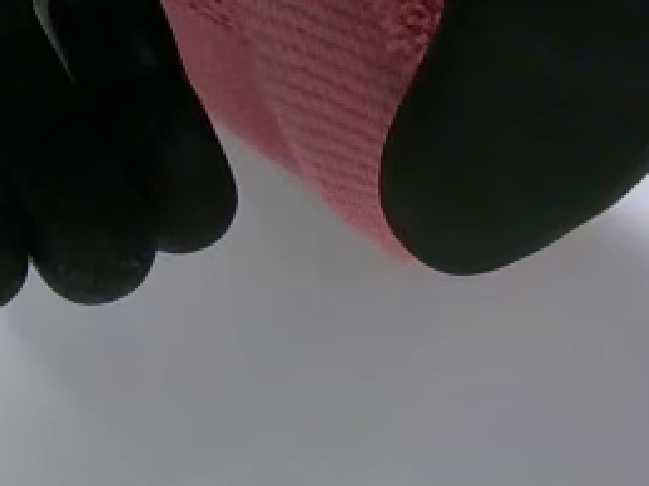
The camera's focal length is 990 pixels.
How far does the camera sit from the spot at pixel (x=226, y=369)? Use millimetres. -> Approx. 205 millimetres
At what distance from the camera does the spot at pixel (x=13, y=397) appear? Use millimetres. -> Approx. 208 millimetres
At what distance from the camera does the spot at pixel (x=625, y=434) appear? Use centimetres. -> Approx. 19.5 centimetres
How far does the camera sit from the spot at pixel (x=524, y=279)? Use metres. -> Approx. 0.202 metres
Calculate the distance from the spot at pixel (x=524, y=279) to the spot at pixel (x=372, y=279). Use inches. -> Approx. 1.2 inches
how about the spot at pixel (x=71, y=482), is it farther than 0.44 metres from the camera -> No
